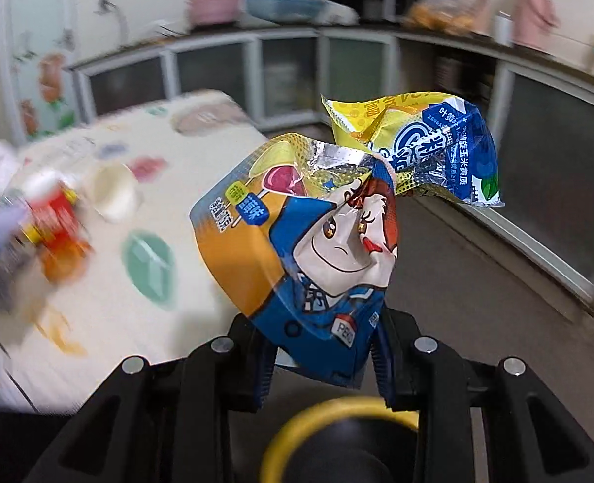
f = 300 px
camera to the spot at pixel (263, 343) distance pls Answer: Approximately 8.2 centimeters.
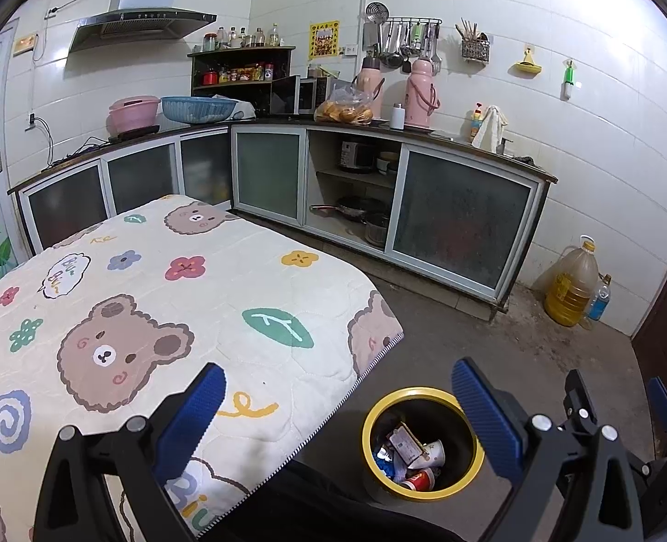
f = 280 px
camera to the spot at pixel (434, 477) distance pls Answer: Approximately 53.8 centimeters.
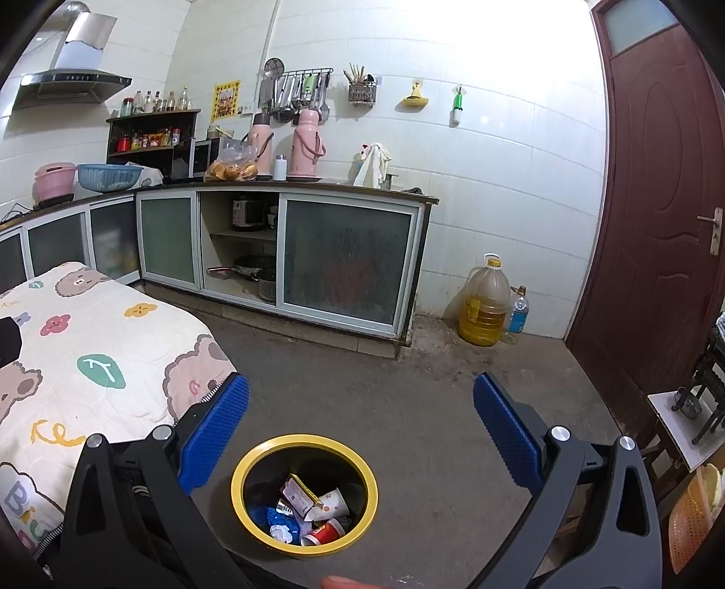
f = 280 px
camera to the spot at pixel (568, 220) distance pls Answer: Approximately 134.9 centimeters.
